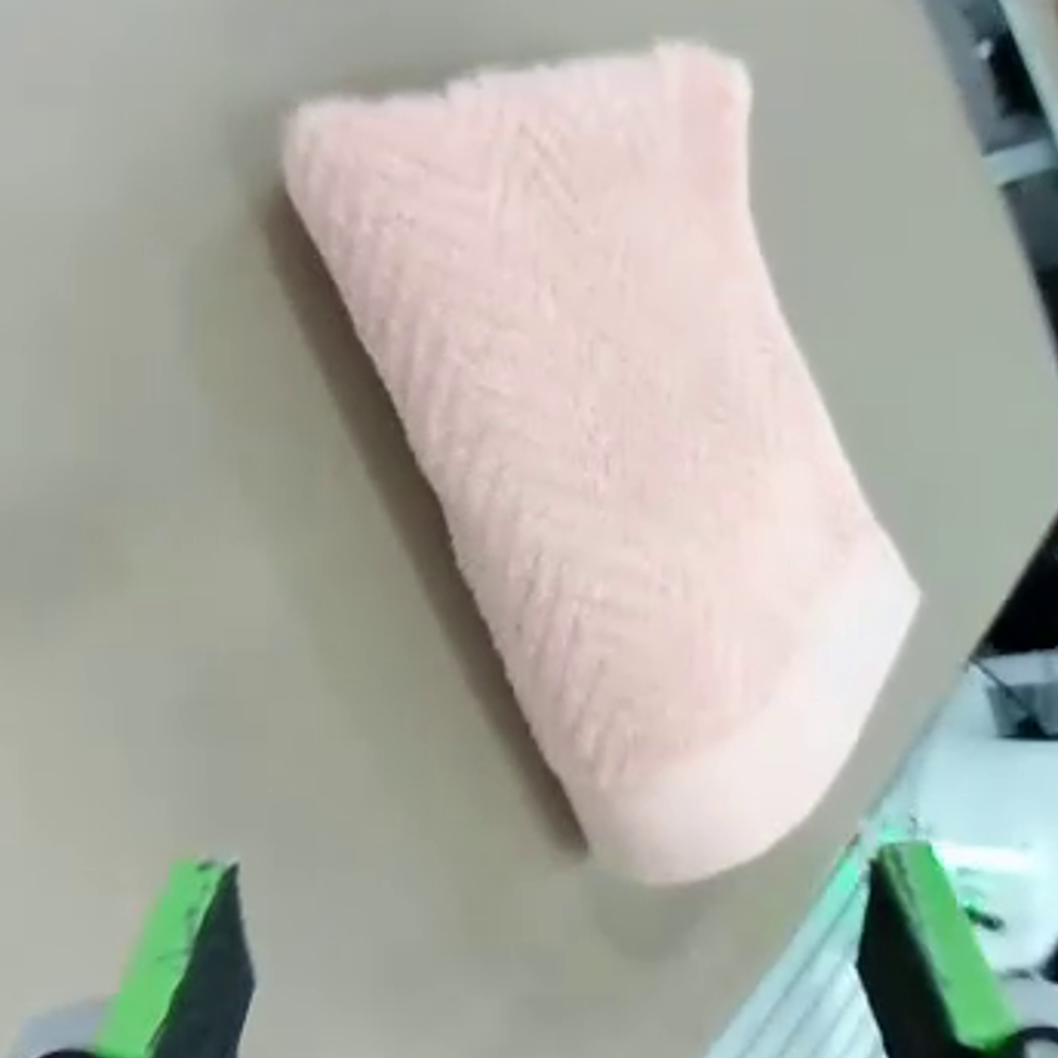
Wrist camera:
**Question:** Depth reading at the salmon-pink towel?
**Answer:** 31.2 cm

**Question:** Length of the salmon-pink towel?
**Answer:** 25.3 cm

